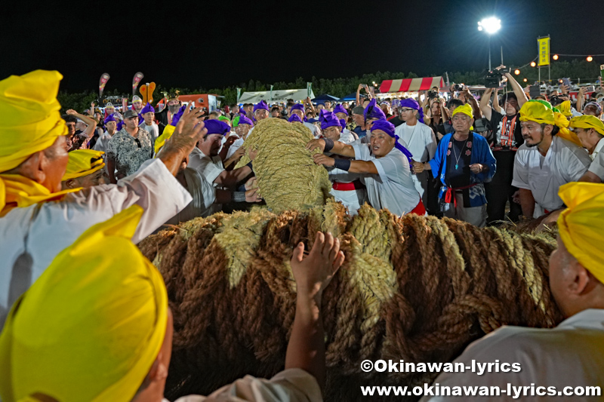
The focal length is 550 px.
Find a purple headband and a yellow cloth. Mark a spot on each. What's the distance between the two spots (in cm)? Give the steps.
Purple headband: pixel (390, 133), depth ≈ 325.4 cm
Yellow cloth: pixel (547, 118), depth ≈ 335.9 cm
Difference across the image ≈ 98.4 cm
Depth difference = 335.9 − 325.4 = 10.5 cm
Total distance = √(difference across the image² + depth difference²) = √(98.4² + 10.5²) = 99.0 cm
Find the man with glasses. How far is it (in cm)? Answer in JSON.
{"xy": [504, 151], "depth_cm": 431.1}
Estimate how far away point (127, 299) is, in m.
1.22
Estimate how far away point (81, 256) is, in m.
1.24
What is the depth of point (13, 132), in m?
1.48
